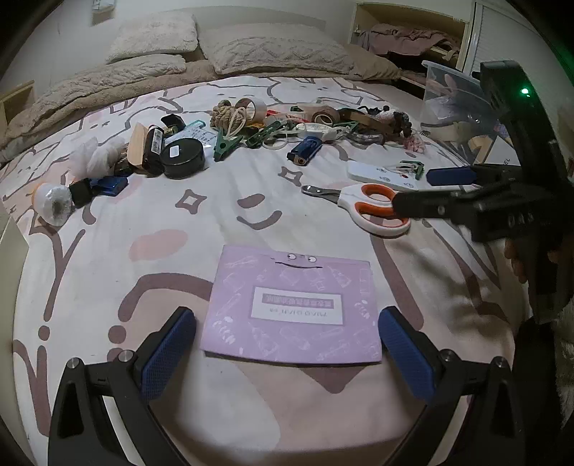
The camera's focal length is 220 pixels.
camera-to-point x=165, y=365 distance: 71 mm
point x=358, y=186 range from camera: 187 mm
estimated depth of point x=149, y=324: 101 mm
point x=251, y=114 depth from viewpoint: 274 mm
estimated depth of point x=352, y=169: 218 mm
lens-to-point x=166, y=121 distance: 236 mm
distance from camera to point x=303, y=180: 201 mm
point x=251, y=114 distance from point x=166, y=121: 121 mm
